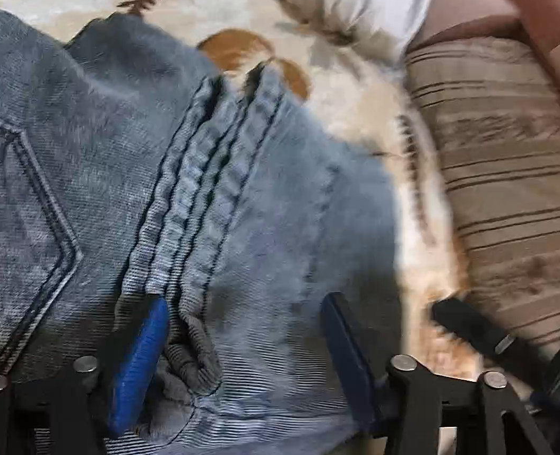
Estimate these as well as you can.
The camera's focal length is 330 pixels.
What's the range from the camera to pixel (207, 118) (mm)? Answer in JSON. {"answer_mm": 145}
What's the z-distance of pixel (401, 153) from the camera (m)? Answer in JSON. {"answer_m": 0.362}
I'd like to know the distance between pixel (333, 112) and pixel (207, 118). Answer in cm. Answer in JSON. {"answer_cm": 17.4}
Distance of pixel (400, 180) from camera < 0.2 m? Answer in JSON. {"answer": false}
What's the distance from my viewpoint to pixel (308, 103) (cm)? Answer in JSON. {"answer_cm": 26.4}
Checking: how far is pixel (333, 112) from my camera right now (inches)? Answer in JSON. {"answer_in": 11.3}
